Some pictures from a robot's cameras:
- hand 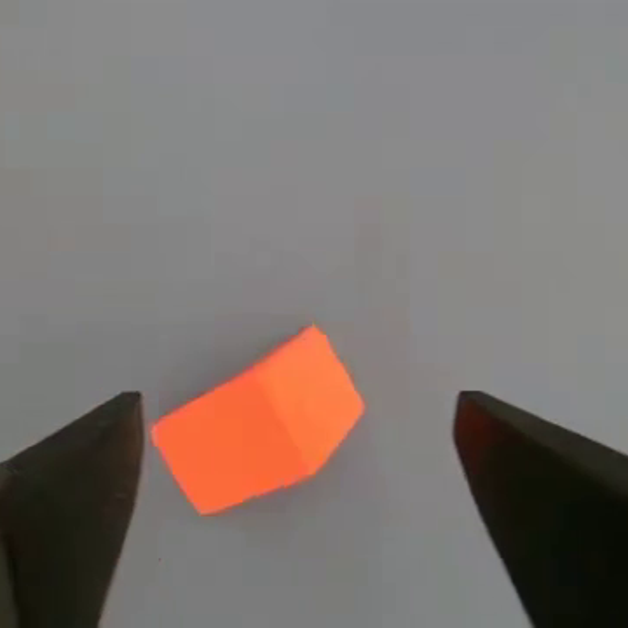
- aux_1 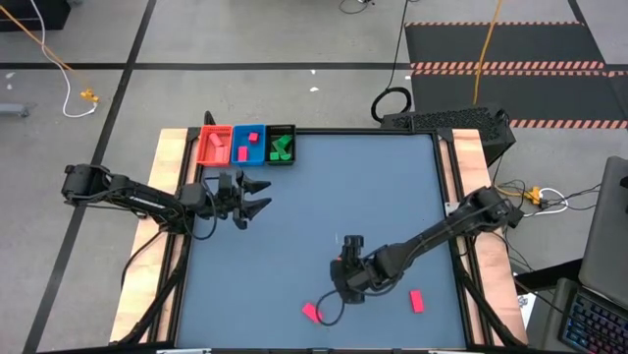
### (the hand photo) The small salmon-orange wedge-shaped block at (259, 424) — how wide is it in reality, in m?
For the small salmon-orange wedge-shaped block at (259, 424), the width is 0.030 m.

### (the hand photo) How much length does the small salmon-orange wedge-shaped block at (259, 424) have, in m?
The estimated length of the small salmon-orange wedge-shaped block at (259, 424) is 0.057 m.

